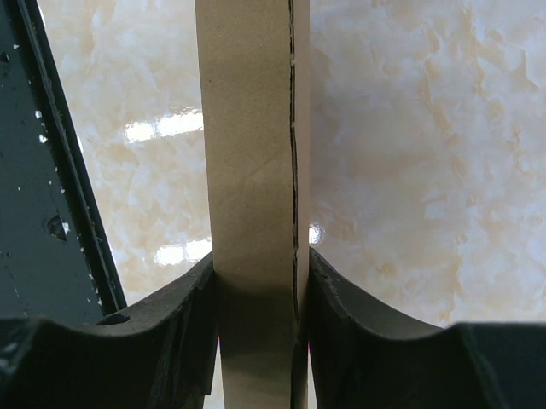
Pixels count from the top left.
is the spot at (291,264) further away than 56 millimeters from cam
Yes
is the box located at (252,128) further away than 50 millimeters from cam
Yes
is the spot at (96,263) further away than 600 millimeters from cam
No
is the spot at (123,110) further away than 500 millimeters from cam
No
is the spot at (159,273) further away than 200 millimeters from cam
Yes
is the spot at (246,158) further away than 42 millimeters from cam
Yes
